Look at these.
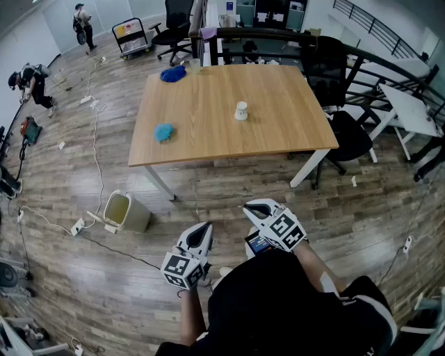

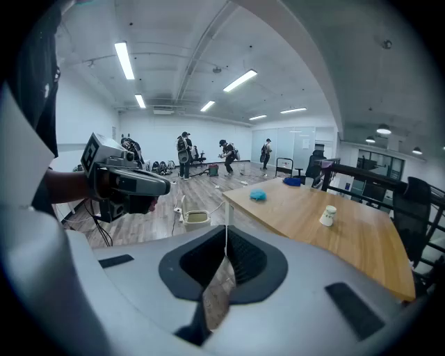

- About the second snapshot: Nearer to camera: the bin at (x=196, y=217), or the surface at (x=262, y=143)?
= bin at (x=196, y=217)
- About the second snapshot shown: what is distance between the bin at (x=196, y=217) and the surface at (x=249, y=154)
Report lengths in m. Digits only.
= 7.31
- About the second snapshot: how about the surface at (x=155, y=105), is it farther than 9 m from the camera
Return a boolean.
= false
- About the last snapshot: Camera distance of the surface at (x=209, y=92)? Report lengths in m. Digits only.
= 3.97
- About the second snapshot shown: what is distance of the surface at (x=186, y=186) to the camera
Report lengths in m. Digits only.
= 2.92
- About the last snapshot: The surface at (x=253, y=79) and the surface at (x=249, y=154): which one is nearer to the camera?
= surface at (x=253, y=79)
